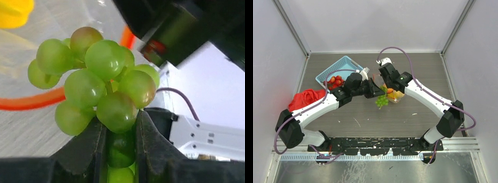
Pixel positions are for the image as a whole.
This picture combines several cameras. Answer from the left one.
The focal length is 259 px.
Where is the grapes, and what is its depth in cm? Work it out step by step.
Pixel: (100, 86)
Opposite edges: (68, 77), (98, 101)
Size in the image = √((98 − 68)² + (101 − 77)²) = 38 px
True size ≈ 1.8 cm
Distance from the camera = focal length × true size ÷ size in the image = 259 × 1.8 ÷ 38 = 12.3 cm
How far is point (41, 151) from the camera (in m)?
0.40
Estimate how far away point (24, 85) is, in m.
0.36
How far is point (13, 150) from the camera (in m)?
0.35
